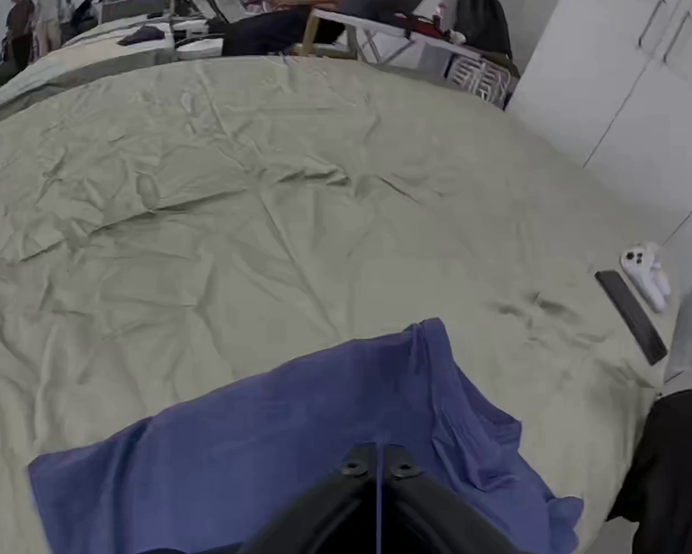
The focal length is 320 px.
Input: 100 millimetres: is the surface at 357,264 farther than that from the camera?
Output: yes
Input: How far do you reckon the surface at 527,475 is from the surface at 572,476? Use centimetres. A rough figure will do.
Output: 6 centimetres
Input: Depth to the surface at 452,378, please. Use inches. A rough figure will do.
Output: 8 inches
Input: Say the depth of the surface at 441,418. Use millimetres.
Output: 184 millimetres
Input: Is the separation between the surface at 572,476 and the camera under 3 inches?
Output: no
